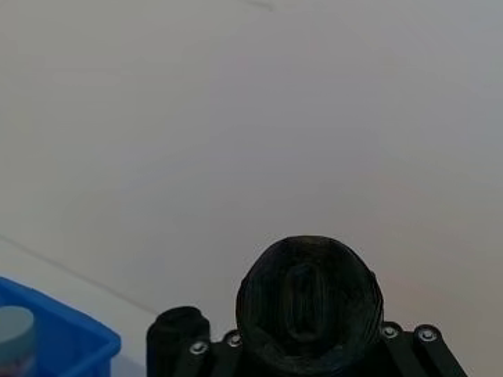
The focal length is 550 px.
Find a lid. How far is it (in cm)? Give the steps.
Pixel: (0, 336)
Edges: (0, 308), (0, 362)
Size in the image = 362 - 308 = 54 px
Real size: about 4.5 cm
Depth = focal length * real size / size in the image = 550 * 4.5 / 54 = 45.8 cm
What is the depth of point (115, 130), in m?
0.571
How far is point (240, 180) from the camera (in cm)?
50.1
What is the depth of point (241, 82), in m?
0.478
